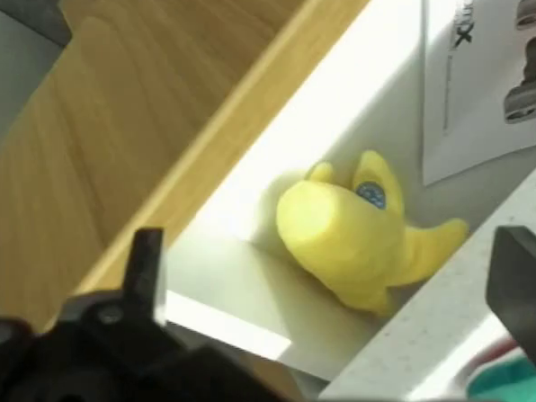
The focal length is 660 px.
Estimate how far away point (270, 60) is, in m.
0.211
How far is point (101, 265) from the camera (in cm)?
22.5
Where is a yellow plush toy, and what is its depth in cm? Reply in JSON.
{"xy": [350, 237], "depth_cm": 37.3}
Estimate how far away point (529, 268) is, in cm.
14.2
